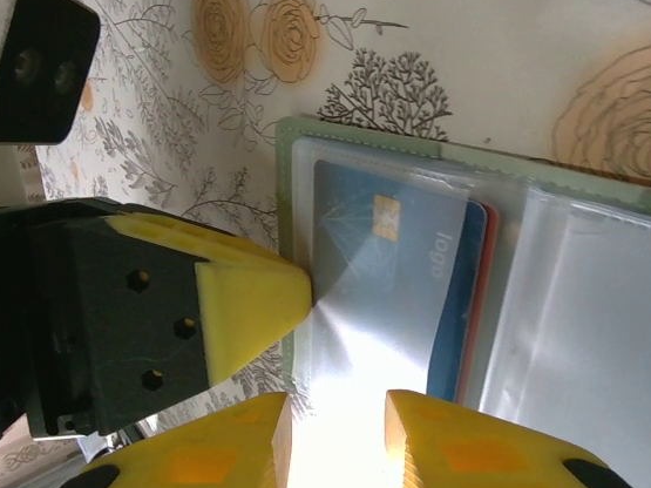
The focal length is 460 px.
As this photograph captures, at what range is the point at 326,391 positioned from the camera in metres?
0.165

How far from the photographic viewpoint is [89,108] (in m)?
0.297

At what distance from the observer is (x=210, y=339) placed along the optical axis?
124 mm

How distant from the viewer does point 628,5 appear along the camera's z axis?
7.5 centimetres

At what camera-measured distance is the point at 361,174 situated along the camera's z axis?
12.2 centimetres

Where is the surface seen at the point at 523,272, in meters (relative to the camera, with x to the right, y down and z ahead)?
(0.041, 0.006, 0.094)

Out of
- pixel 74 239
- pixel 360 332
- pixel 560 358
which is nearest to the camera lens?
pixel 560 358

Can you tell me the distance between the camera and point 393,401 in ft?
0.272

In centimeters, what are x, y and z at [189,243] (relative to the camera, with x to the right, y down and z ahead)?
(-4.0, 0.0, 13.6)

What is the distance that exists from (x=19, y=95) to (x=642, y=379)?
159 mm

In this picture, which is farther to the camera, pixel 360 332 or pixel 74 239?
pixel 360 332

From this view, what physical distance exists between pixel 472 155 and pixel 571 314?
40 mm

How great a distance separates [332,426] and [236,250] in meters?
0.081

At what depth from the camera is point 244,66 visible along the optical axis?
0.526 feet

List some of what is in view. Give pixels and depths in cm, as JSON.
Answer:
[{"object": "card holder", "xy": [588, 309], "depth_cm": 8.7}, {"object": "blue credit card", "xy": [394, 268], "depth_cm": 12.1}]

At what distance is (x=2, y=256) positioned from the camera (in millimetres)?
116

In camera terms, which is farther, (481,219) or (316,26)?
(316,26)

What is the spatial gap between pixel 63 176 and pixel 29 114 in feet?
0.994
